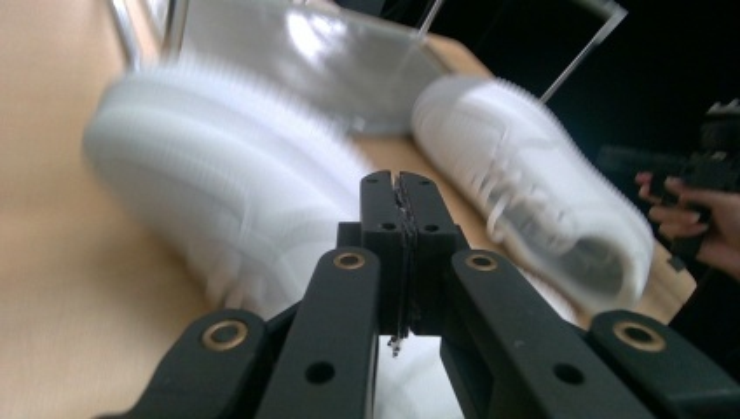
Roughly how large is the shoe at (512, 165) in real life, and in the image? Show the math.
Actual size ≈ 26.6 cm
Endpoints: (438, 81), (633, 303)
Apparent size = √((633 − 438)² + (303 − 81)²) = 295 px
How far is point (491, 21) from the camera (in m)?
1.550
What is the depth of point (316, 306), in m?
0.064
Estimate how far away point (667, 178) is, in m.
0.414
